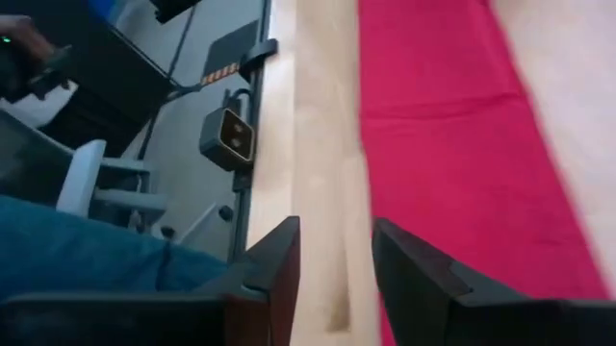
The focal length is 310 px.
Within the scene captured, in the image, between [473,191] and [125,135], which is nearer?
[473,191]

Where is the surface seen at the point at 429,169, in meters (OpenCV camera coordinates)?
(0.086, -0.004, 0.222)

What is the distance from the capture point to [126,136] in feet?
6.881

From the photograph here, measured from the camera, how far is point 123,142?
209.6 centimetres

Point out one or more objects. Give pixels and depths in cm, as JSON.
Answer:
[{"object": "red cloth", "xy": [443, 144], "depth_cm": 22.6}]

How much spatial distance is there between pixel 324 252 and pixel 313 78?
0.608 feet

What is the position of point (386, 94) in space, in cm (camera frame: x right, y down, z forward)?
(6.7, -6.9, 27.1)

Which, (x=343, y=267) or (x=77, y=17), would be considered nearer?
(x=343, y=267)

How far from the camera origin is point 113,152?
2060mm

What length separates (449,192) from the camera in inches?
8.16

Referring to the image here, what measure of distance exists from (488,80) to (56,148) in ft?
3.501

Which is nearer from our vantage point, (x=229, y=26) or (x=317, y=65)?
(x=317, y=65)

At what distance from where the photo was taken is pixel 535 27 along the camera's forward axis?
0.233 meters

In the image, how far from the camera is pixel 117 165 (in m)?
0.993

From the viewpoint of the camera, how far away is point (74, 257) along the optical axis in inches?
24.65

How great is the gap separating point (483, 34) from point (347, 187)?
0.166m

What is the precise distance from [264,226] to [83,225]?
60.0 centimetres

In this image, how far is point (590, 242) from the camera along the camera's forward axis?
16.2 centimetres
